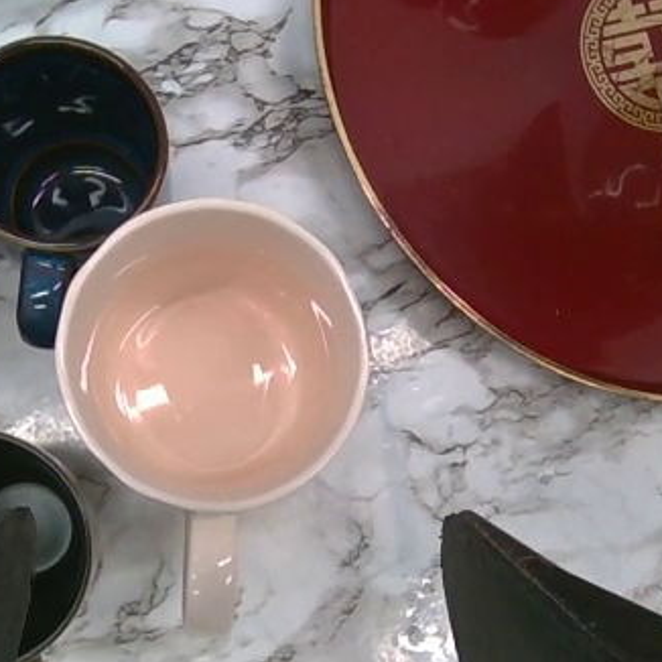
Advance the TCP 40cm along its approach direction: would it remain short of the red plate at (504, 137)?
No
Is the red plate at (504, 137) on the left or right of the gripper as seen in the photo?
right
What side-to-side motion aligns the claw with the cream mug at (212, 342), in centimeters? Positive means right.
-1.6
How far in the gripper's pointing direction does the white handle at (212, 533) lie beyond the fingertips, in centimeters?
4.3
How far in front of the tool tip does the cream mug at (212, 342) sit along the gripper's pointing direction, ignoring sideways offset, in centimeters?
14.3
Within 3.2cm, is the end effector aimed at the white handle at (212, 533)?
No
